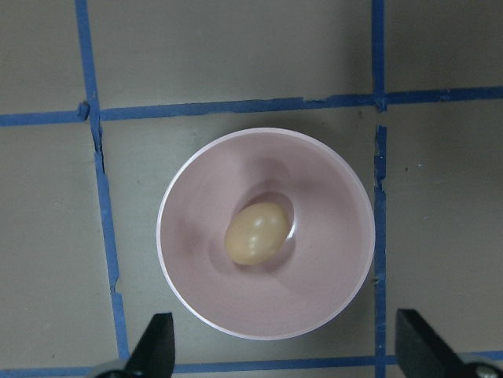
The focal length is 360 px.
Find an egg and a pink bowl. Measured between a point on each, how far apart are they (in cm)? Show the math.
Egg: pixel (257, 231), depth ≈ 27.8 cm
Pink bowl: pixel (287, 295), depth ≈ 29.8 cm
Offset across the image ≈ 6.0 cm
Depth offset = 29.8 − 27.8 = 2.0 cm
Total distance = √(offset across the image² + depth offset²) = √(6.0² + 2.0²) = 6.3 cm
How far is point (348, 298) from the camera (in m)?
0.263
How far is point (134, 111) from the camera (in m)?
0.297
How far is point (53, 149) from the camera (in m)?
0.305
